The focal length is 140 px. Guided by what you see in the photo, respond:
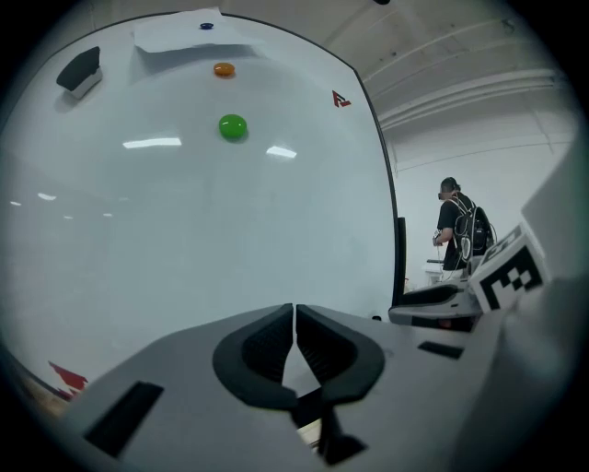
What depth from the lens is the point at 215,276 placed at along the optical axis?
0.385ft

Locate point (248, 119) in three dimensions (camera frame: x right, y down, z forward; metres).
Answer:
(-0.055, -0.140, 0.133)

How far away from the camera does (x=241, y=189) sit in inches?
5.14

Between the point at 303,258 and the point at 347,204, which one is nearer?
the point at 303,258

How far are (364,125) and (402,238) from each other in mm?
282

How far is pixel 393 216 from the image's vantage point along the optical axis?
28.2 cm

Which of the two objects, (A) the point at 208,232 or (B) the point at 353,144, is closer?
(A) the point at 208,232

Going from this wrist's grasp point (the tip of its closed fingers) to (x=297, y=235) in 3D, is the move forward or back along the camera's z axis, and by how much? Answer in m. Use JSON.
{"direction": "forward", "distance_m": 0.049}

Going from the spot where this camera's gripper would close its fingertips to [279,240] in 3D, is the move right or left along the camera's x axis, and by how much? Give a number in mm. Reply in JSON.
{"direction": "left", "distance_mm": 24}

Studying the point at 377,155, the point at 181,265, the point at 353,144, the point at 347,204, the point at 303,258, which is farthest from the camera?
the point at 377,155

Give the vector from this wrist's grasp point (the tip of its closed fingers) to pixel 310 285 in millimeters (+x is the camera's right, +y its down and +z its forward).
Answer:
(12, 7, 56)

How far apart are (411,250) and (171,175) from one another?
2.560 m

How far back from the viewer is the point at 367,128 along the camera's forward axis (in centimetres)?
25.9

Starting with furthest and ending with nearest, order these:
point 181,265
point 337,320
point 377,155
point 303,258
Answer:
point 377,155 → point 303,258 → point 181,265 → point 337,320

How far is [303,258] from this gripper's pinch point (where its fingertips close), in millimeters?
59

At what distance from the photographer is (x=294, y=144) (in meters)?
0.161

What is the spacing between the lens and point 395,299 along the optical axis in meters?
0.283

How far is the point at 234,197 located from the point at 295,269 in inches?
4.00

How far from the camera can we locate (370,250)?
0.229 meters

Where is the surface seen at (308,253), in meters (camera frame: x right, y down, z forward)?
(0.017, 0.021, 0.166)

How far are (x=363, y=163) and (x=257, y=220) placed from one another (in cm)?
23.3

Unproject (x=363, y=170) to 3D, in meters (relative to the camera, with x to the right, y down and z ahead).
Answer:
(0.128, -0.124, 0.230)

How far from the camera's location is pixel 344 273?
7.70 inches

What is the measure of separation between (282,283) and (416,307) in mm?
177

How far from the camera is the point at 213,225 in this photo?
0.118 m

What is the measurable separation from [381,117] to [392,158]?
74.0 centimetres
